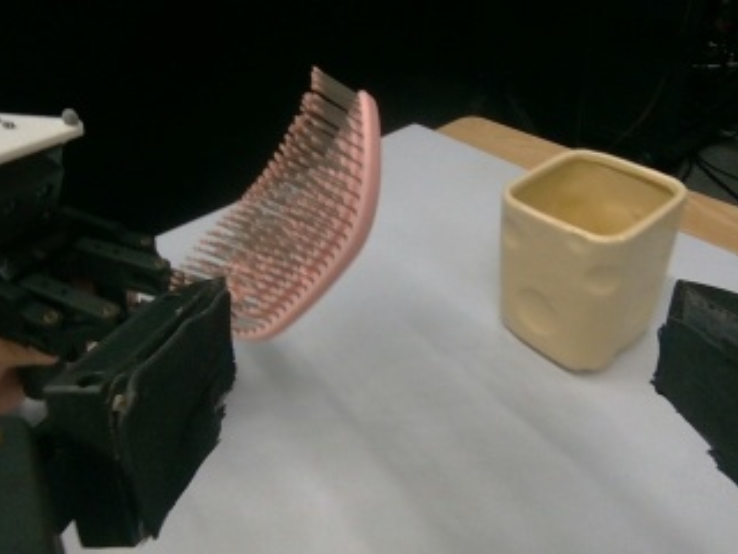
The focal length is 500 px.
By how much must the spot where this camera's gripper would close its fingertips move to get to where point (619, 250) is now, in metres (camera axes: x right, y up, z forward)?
(0.111, 0.022, 0.133)

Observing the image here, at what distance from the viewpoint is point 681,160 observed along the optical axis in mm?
1564

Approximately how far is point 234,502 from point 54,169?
197 millimetres

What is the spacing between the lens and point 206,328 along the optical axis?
0.081 m

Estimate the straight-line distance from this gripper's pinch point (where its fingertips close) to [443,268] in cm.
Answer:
30.4

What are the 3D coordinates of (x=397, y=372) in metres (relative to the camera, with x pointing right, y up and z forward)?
(0.020, -0.064, 0.337)

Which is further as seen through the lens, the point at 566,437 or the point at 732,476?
the point at 566,437

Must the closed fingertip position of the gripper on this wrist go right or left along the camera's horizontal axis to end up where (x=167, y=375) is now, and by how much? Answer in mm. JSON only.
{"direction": "left", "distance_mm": 42}

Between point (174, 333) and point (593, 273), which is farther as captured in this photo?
point (593, 273)

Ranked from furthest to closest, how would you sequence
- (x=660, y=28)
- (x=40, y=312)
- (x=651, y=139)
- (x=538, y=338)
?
(x=651, y=139)
(x=660, y=28)
(x=538, y=338)
(x=40, y=312)

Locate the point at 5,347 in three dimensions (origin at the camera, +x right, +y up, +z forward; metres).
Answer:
(-0.179, -0.035, 0.254)

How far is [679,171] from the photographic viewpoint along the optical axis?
1.529 meters

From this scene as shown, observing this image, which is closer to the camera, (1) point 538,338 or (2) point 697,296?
(2) point 697,296

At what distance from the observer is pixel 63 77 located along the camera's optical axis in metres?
0.996

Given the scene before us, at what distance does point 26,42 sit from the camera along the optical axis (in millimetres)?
936

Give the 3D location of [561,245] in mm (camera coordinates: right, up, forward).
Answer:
(102, 16, 259)

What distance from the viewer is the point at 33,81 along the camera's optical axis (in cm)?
97.1

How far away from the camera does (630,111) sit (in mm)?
1482

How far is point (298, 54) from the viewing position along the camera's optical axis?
1.254 meters

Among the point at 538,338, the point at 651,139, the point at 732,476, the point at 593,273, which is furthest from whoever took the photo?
the point at 651,139

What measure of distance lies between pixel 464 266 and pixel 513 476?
18.3cm

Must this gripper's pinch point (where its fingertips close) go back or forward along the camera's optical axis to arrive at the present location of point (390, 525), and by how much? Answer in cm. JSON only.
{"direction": "forward", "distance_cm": 14.9}

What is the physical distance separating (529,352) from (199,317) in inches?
11.38

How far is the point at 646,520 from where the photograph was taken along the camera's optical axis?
240 millimetres

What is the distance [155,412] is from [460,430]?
0.254 m

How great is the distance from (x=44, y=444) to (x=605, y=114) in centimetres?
176.0

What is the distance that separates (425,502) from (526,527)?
53mm
